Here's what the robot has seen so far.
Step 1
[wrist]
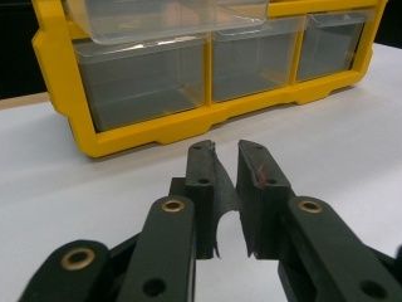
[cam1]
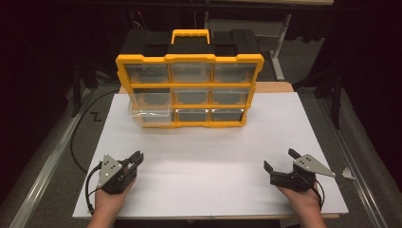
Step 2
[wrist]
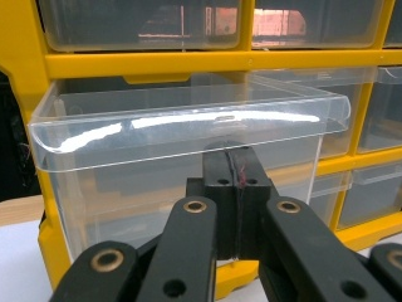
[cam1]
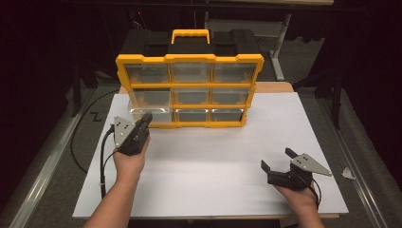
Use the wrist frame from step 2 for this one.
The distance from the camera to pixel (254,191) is 8.3 centimeters.
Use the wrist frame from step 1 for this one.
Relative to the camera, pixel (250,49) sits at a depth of 29.0 centimeters.
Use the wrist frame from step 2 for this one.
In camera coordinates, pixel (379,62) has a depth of 21.8 centimeters.
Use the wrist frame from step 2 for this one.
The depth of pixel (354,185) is 28.6 centimeters.
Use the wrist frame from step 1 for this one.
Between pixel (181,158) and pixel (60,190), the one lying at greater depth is pixel (181,158).
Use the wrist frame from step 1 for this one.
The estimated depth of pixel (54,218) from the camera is 19.7 centimeters.
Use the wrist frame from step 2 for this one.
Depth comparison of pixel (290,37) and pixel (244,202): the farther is pixel (290,37).
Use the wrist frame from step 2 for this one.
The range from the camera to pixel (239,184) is 8.5 centimeters.
